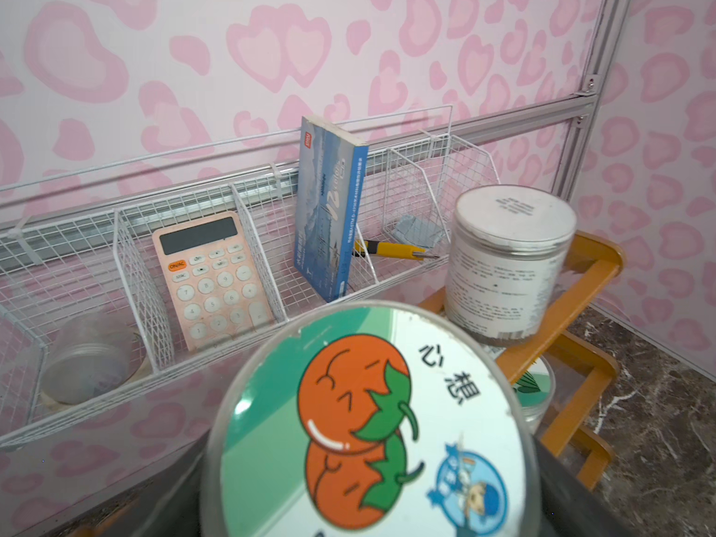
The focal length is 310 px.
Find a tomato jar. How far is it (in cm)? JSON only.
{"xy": [512, 224], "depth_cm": 21.8}
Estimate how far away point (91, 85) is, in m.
0.28
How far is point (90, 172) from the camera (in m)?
0.31
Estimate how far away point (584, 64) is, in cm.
60.9
